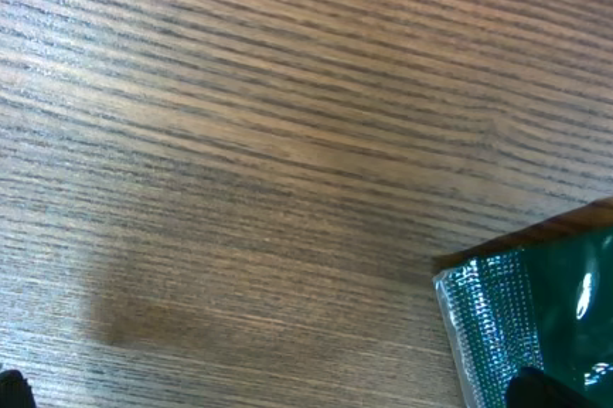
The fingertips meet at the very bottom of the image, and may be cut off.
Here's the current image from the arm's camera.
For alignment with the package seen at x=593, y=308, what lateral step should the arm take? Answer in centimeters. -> right 7.6 centimeters
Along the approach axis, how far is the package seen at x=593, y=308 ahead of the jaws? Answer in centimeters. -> approx. 1.8 centimeters
